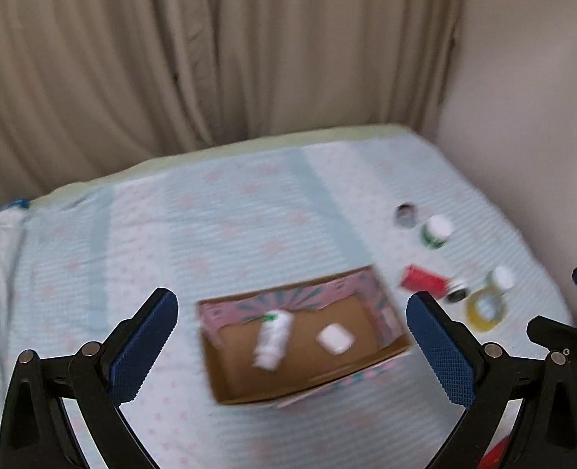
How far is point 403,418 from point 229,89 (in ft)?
3.199

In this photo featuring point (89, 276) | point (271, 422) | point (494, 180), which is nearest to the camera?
point (271, 422)

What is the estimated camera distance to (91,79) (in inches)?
20.71

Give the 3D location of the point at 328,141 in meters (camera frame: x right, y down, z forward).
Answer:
(0.138, -0.318, 0.888)

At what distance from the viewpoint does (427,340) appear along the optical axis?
0.278 ft

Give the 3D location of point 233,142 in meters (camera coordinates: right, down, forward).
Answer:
(-0.204, -0.336, 0.950)

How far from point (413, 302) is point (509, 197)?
98.3 centimetres

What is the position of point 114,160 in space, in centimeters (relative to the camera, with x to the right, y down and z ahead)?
(-58.1, -23.4, 74.4)

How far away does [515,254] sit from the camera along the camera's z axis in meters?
0.603

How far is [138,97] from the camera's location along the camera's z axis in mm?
652

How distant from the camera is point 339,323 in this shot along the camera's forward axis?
49.8 centimetres

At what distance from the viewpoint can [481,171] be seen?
830mm

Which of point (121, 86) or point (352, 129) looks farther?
point (352, 129)

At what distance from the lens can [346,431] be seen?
0.366 m

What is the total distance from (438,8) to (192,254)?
115.7cm

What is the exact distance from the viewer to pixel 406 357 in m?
0.450

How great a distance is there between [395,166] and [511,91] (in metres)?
0.524

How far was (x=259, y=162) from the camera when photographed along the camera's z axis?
2.621 ft

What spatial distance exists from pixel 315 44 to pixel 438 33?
1.710ft

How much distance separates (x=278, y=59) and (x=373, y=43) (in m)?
0.338

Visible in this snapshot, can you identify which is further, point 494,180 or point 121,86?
point 494,180

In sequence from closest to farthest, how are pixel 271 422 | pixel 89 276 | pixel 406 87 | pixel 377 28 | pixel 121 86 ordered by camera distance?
pixel 271 422 < pixel 89 276 < pixel 121 86 < pixel 377 28 < pixel 406 87
